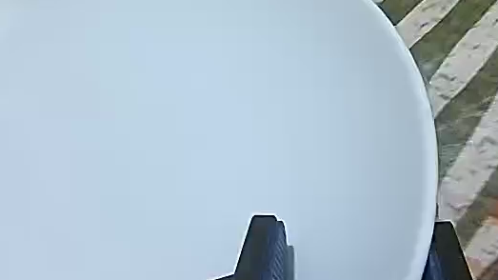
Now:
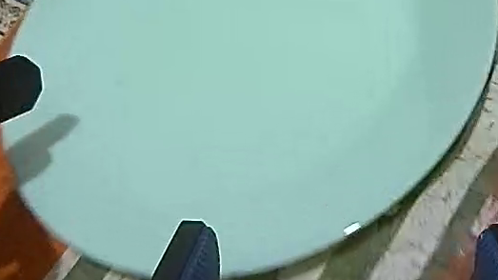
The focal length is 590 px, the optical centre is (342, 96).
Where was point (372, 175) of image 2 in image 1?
out of view
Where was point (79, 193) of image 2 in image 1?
out of view
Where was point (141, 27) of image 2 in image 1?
out of view
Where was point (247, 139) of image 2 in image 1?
out of view
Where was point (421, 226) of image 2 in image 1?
out of view
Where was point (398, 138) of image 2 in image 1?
out of view
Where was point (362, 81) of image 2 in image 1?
out of view
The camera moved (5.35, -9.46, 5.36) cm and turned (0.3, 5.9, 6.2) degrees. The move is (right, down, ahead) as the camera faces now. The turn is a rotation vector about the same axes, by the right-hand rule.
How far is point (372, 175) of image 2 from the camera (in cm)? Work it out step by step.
Same point in image 1: out of view, so can't triangulate
Depth ~ 16.0 cm
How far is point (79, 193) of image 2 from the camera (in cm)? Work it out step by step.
Same point in image 1: out of view, so can't triangulate
Depth ~ 17.4 cm
